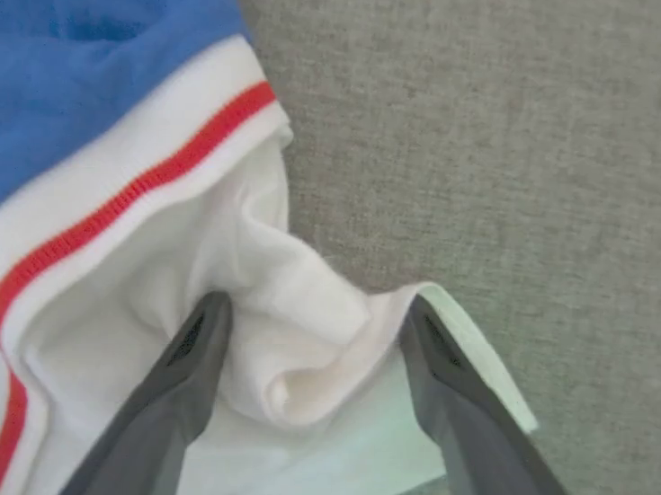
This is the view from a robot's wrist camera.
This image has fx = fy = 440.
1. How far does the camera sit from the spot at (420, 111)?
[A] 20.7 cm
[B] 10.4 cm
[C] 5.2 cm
B
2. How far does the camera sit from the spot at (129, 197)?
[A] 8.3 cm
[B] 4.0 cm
A
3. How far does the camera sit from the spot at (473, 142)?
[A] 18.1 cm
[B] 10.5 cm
B
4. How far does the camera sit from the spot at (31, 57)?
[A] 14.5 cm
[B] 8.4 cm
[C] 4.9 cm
B
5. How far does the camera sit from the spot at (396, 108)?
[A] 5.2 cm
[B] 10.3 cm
B
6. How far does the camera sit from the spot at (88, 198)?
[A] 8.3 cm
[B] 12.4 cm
A
